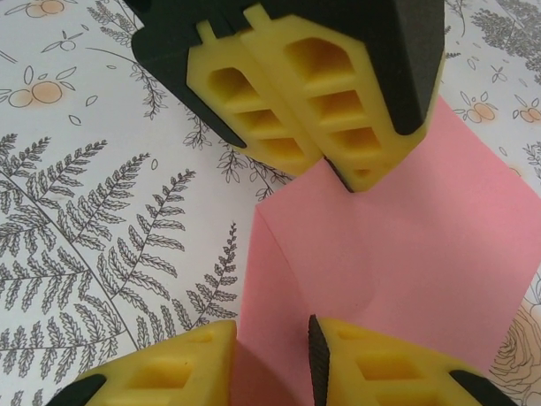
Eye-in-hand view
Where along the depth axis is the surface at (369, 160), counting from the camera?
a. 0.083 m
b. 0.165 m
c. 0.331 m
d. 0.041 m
a. 0.083 m
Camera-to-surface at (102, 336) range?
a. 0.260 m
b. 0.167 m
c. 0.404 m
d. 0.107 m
d. 0.107 m
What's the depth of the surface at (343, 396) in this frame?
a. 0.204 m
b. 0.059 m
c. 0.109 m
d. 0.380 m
b. 0.059 m
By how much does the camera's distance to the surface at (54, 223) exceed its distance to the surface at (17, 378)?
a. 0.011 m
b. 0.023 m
b. 0.023 m
